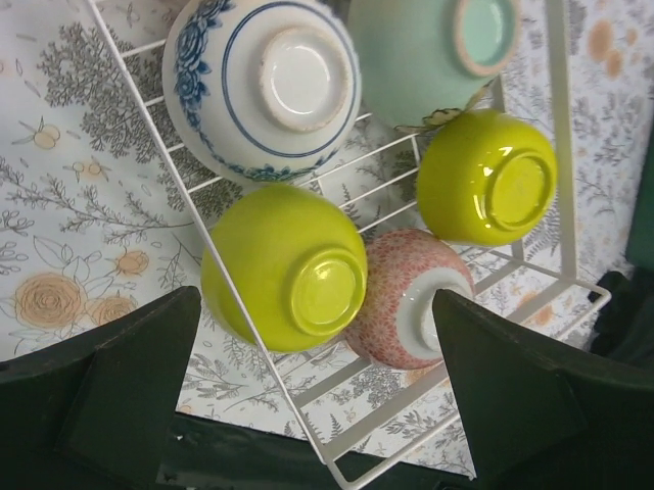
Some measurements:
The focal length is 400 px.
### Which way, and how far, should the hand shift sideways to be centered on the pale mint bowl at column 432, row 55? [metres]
0.066 m to the right, approximately.

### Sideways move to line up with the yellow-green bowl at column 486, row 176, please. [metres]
For the yellow-green bowl at column 486, row 176: 0.117 m to the right.

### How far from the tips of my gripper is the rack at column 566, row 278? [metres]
My estimate: 0.284 m.

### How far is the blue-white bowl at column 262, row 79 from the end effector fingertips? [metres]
0.106 m from the fingertips.

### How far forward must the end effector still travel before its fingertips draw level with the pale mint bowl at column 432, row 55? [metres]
Around 0.152 m forward.

